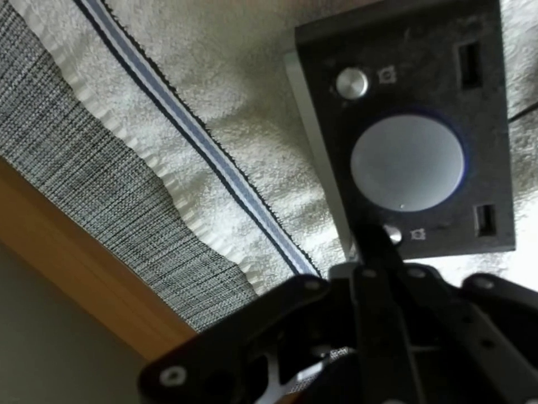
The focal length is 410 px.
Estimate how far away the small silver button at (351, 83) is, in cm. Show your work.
Real size: about 1.1 cm
Edge pixels: (336, 91), (366, 76)
Size in the image = sqrt((366 - 336)^2 + (91 - 76)^2) = 34 px
Depth = focal length * real size / size in the image = 410 * 1.1 / 34 = 13.3 cm
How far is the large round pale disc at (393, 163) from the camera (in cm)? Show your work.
Real size: about 3.9 cm
Edge pixels: (350, 163), (464, 163)
Size in the image = 464 - 350 = 114 px
Depth = focal length * real size / size in the image = 410 * 3.9 / 114 = 14.0 cm
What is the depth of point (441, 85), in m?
0.131
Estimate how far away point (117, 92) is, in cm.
22.9
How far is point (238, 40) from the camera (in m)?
0.202
